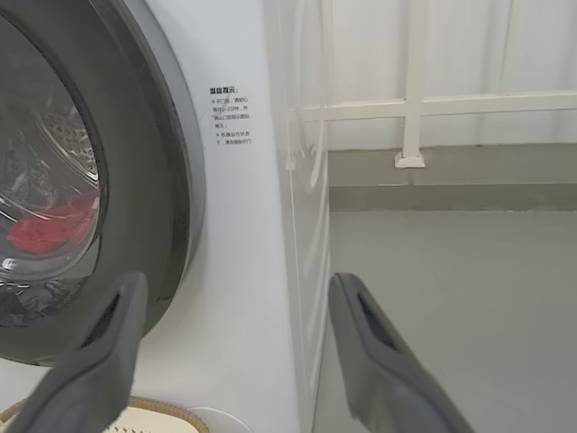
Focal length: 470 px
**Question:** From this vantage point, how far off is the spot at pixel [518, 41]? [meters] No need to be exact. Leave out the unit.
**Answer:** 1.27

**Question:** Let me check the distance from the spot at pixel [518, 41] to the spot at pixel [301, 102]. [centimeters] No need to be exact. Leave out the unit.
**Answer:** 101

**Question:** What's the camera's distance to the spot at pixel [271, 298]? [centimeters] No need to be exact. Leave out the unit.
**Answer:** 45

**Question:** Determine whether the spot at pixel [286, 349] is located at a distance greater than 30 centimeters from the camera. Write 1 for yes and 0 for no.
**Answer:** 1

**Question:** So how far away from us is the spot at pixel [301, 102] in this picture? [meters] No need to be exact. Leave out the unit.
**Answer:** 0.50

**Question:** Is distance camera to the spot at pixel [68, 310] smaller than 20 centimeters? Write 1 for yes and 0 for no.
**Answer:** 0

